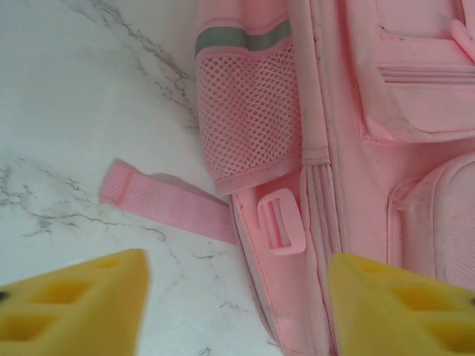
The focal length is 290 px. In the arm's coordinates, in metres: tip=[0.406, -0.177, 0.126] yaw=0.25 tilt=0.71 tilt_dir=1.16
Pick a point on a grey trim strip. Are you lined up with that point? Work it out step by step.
Grey trim strip: at (213, 36)
Spot straight below the gripper: (162, 225)
Error right in the picture ≈ 0.009 m
Error up in the picture ≈ 0.103 m
Picture right, in the arm's axes = (cos(yaw), sin(yaw)) = (cos(0.25), sin(0.25)) = (0.969, 0.247)
Picture up, in the arm's axes = (-sin(yaw), cos(yaw)) = (-0.247, 0.969)
Move = error right * picture right + error up * picture up = 0.009 * (0.969, 0.247) + 0.103 * (-0.247, 0.969) = (-0.017, 0.102) m
Goal = tip + move = (0.406, -0.177) + (-0.017, 0.102) = (0.389, -0.075) m
Distance to move = sqrt((-0.017)^2 + 0.102^2) = 0.103 m
Lined up (within 0.02 m)? 0.103 >= 0.02, so no
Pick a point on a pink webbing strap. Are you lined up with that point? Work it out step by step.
Pink webbing strap: at (130, 190)
Spot straight below the gripper: (162, 225)
Error right in the picture ≈ -0.021 m
Error up in the picture ≈ 0.024 m
Picture right, in the arm's axes = (cos(yaw), sin(yaw)) = (cos(0.25), sin(0.25)) = (0.969, 0.247)
Picture up, in the arm's axes = (-sin(yaw), cos(yaw)) = (-0.247, 0.969)
Move = error right * picture right + error up * picture up = -0.021 * (0.969, 0.247) + 0.024 * (-0.247, 0.969) = (-0.026, 0.018) m
Goal = tip + move = (0.406, -0.177) + (-0.026, 0.018) = (0.380, -0.159) m
Distance to move = sqrt((-0.026)^2 + 0.018^2) = 0.032 m
Lined up (within 0.02 m)? 0.032 >= 0.02, so no
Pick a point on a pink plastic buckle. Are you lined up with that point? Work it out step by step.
Pink plastic buckle: at (280, 224)
Spot straight below the gripper: (162, 225)
Error right in the picture ≈ 0.048 m
Error up in the picture ≈ 0.007 m
Picture right, in the arm's axes = (cos(yaw), sin(yaw)) = (cos(0.25), sin(0.25)) = (0.969, 0.247)
Picture up, in the arm's axes = (-sin(yaw), cos(yaw)) = (-0.247, 0.969)
Move = error right * picture right + error up * picture up = 0.048 * (0.969, 0.247) + 0.007 * (-0.247, 0.969) = (0.045, 0.019) m
Goal = tip + move = (0.406, -0.177) + (0.045, 0.019) = (0.451, -0.158) m
Distance to move = sqrt(0.045^2 + 0.019^2) = 0.049 m
Lined up (within 0.02 m)? 0.049 >= 0.02, so no
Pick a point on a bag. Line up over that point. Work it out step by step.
Bag: at (337, 104)
Spot straight below the gripper: (162, 225)
Error right in the picture ≈ 0.064 m
Error up in the picture ≈ 0.069 m
Picture right, in the arm's axes = (cos(yaw), sin(yaw)) = (cos(0.25), sin(0.25)) = (0.969, 0.247)
Picture up, in the arm's axes = (-sin(yaw), cos(yaw)) = (-0.247, 0.969)
Move = error right * picture right + error up * picture up = 0.064 * (0.969, 0.247) + 0.069 * (-0.247, 0.969) = (0.045, 0.083) m
Goal = tip + move = (0.406, -0.177) + (0.045, 0.083) = (0.451, -0.094) m
Distance to move = sqrt(0.045^2 + 0.083^2) = 0.094 m
Lined up before moving (within 0.02 m)? 0.094 >= 0.02, so no
